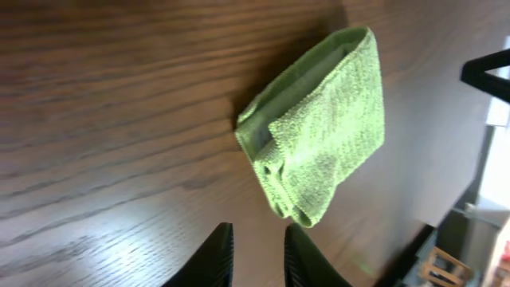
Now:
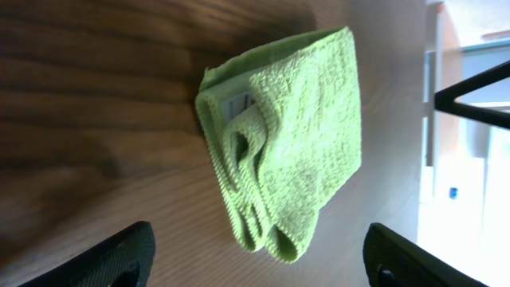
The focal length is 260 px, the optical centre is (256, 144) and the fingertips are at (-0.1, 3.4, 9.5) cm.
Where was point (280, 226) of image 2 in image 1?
[300, 207]
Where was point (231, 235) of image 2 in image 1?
[268, 207]
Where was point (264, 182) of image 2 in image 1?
[287, 180]
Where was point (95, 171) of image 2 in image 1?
[180, 188]
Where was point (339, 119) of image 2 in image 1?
[356, 118]
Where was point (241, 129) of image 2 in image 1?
[264, 163]
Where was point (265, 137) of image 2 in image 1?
[283, 161]
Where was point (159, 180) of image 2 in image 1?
[218, 184]
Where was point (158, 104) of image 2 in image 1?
[211, 139]
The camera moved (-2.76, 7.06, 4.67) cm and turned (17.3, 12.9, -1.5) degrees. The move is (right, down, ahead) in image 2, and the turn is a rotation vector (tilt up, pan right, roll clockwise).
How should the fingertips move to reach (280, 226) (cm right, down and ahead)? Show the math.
Same point in image 1: (300, 207)
Lens distortion: small
With the camera's turn undone = (300, 207) rotated by (-17.3, -12.9, 1.5) degrees = (239, 299)
Parallax in y = 299 − 226 = 73 px
Pixels from centre = 299 − 144 = 155 px
Depth = (focal length × move down − pixels from centre × move ahead) ÷ parallax = (260 × 7.06 − 155 × 4.67) ÷ 73 = (1835.6 − 723.85) ÷ 73 = 1111.75 ÷ 73 = 15.2 cm
Right of the camera = (x − centre x) × depth ÷ focal length = (280 − 256) × 15.2 ÷ 260 = 1.4 cm
Down from the camera = (y − centre y) × depth ÷ focal length = (226 − 144) × 15.2 ÷ 260 = 4.8 cm
Offset = (right, down, depth) − fingertips = (1.4, 4.8, 15.2) − (-0.1, 3.4, 9.5) = (1.5, 1.4, 5.7) cm
Would the fingertips close on that exact spot? no
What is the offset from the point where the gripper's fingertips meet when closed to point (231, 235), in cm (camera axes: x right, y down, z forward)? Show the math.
Same point in image 1: (268, 207)
Lens distortion: small
With the camera's turn undone = (268, 207) rotated by (-17.3, -12.9, 1.5) degrees = (203, 302)
Parallax in y = 302 − 235 = 67 px
Pixels from centre = 302 − 144 = 158 px
Depth = (focal length × move down − pixels from centre × move ahead) ÷ parallax = (260 × 7.06 − 158 × 4.67) ÷ 67 = (1835.6 − 737.86) ÷ 67 = 1097.74 ÷ 67 = 16.4 cm
Right of the camera = (x − centre x) × depth ÷ focal length = (231 − 256) × 16.4 ÷ 260 = -1.6 cm
Down from the camera = (y − centre y) × depth ÷ focal length = (235 − 144) × 16.4 ÷ 260 = 5.7 cm
Offset = (right, down, depth) − fingertips = (-1.6, 5.7, 16.4) − (-0.1, 3.4, 9.5) = (-1.5, 2.3, 6.9) cm
Would the fingertips close on that exact spot? no
